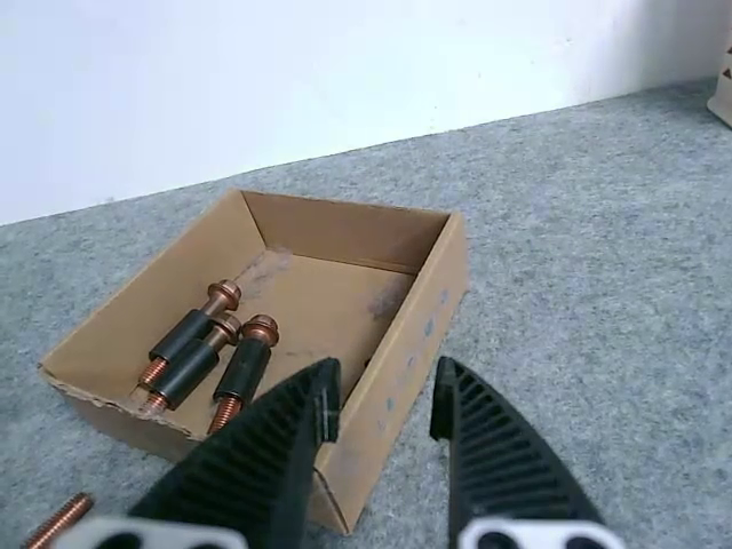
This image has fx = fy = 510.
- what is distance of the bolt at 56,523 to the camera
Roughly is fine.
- Depth: 22 cm.
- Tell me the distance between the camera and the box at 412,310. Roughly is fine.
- The depth is 23 cm.
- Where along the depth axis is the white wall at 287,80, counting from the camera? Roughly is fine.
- 44 cm, roughly.
